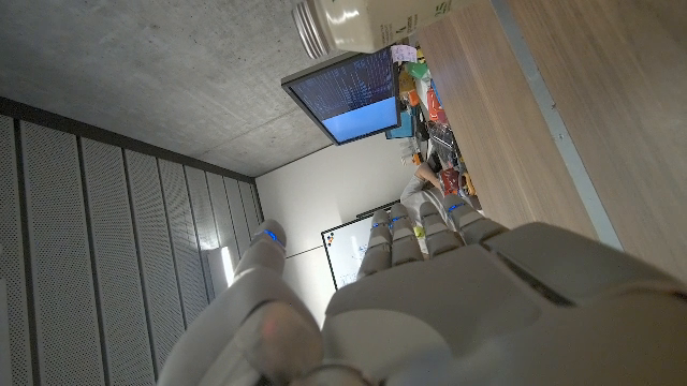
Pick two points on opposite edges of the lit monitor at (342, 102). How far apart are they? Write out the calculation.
Real span ≈ 36.8 cm
Opposite edges: (307, 114), (397, 84)
Apparent span = sqrt((397 - 307)^2 + (114 - 84)^2) = 95 px
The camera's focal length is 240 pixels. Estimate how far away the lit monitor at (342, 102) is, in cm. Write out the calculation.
Depth = focal length * real span / apparent span = 240 * 36.8 / 95 = 93.0 cm
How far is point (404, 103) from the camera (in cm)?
151.8
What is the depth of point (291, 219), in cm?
246.1
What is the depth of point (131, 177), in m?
1.421
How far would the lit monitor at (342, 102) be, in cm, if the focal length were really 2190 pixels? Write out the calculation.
Depth = focal length * real span / apparent span = 2190 * 36.8 / 95 = 848.3 cm
